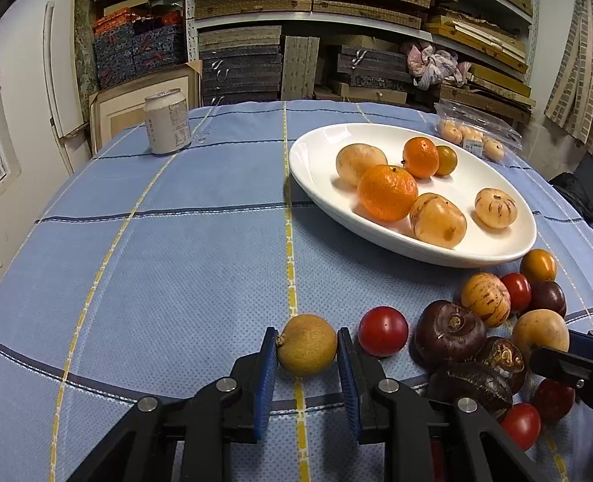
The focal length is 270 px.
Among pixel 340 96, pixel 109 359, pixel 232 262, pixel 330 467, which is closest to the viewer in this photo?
pixel 330 467

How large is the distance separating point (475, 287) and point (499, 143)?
1.409 ft

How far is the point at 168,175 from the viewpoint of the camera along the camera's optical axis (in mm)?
284

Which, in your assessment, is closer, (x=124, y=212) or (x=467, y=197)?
(x=124, y=212)

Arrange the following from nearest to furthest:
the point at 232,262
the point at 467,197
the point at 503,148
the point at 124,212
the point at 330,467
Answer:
the point at 330,467, the point at 232,262, the point at 124,212, the point at 467,197, the point at 503,148

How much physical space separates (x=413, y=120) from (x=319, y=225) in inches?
17.19

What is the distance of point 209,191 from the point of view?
25.2 cm

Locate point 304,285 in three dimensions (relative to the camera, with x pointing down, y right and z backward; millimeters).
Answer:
(28, 5, -168)

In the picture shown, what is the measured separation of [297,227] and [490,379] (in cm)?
17.0

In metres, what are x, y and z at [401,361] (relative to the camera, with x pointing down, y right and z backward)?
(0.066, 0.059, -0.128)

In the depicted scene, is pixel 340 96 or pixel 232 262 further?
pixel 340 96

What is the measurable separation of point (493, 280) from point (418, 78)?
131.8 centimetres

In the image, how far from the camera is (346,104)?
52.5 cm

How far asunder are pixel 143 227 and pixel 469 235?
0.962 ft

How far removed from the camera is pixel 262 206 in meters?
0.231

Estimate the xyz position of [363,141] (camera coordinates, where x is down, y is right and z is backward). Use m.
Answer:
(-0.129, 0.084, -0.315)

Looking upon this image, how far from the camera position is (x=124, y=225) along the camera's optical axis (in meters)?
0.215

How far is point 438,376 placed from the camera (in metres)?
0.100

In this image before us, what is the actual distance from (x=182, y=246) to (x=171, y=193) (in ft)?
0.294

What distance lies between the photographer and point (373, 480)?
0.265 ft

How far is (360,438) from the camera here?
0.196ft

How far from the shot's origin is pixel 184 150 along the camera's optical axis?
0.341 meters
